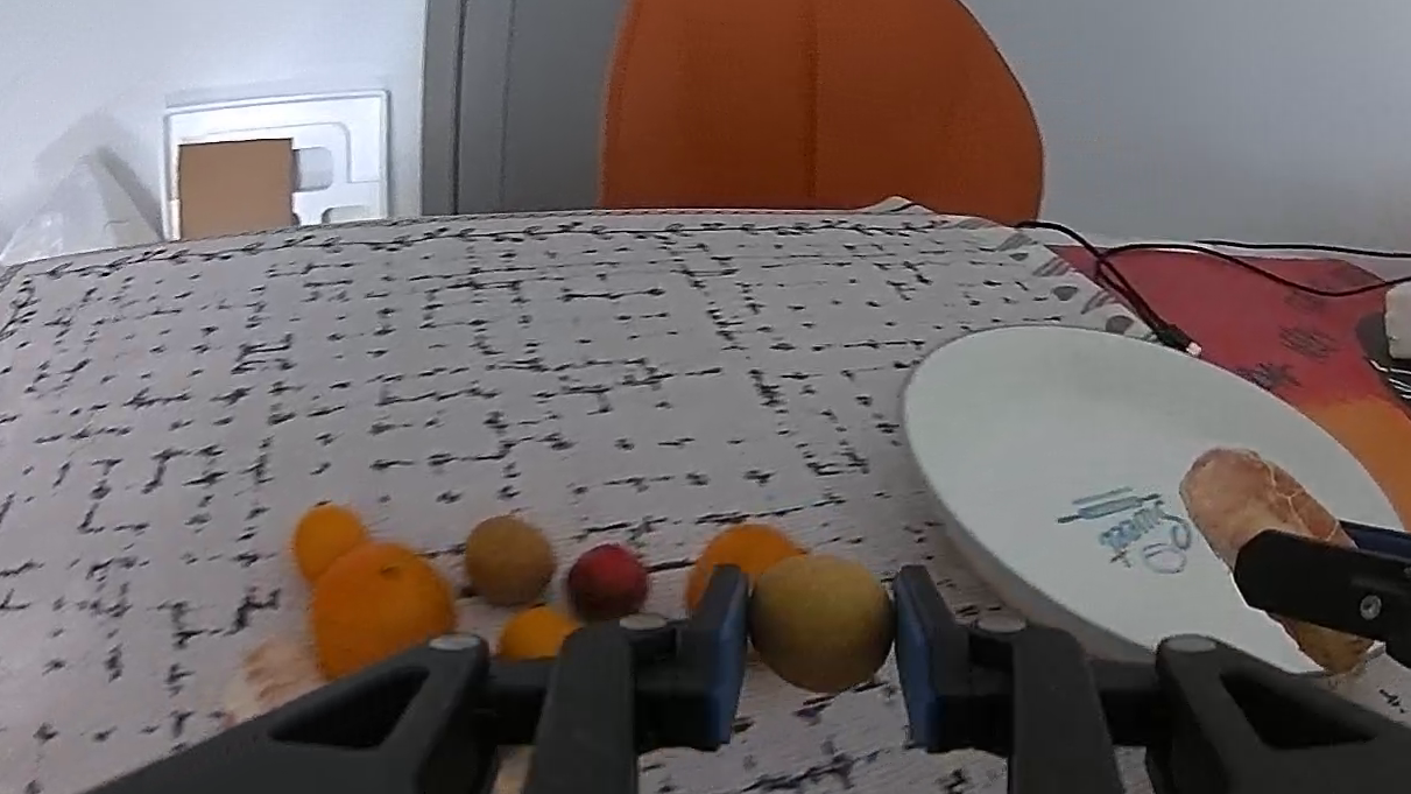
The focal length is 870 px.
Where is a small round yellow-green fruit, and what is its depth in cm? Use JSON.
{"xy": [818, 609], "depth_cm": 13.5}
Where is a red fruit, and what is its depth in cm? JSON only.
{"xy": [604, 582], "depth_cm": 23.1}
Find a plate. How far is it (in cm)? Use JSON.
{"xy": [1057, 445], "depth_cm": 35.0}
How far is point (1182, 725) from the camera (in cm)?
8.3
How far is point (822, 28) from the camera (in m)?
0.817
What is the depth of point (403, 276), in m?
0.399
